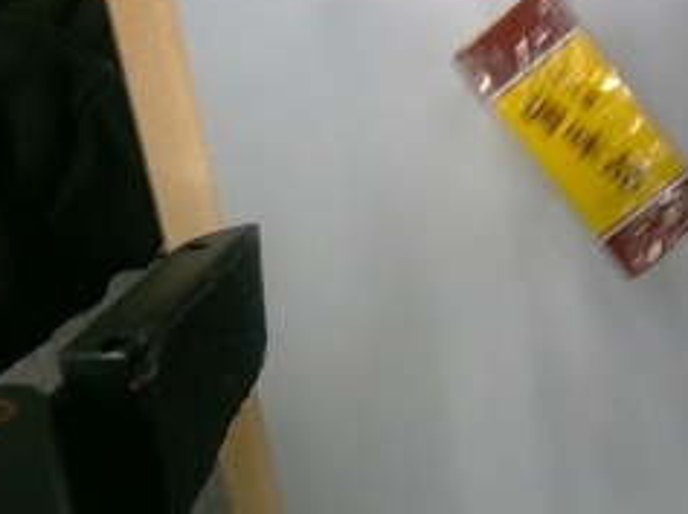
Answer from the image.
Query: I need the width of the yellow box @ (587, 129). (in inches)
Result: 0.9 inches.
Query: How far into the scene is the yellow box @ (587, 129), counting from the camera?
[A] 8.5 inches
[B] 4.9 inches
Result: [B] 4.9 inches
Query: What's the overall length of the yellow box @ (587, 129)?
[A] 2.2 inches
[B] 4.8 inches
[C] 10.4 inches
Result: [A] 2.2 inches
